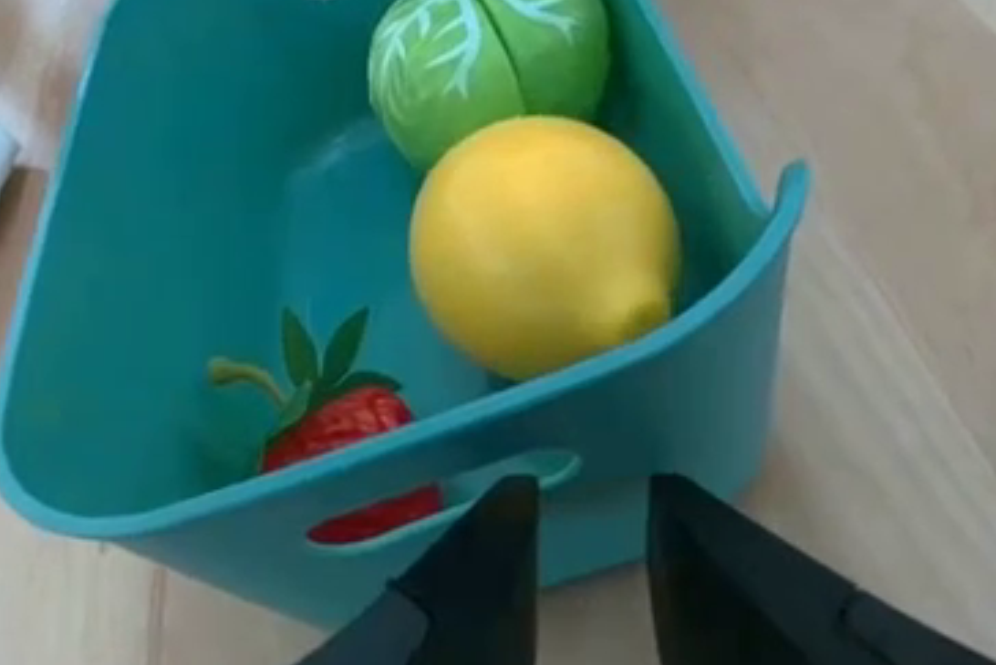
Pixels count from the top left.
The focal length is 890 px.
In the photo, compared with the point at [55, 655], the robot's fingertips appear higher.
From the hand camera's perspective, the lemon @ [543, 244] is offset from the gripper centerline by 2.7 cm up.
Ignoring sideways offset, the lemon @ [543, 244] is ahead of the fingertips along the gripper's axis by 2.5 cm.
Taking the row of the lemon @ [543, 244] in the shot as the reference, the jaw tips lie below it.
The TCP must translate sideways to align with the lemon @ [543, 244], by 0.6 cm to the left.
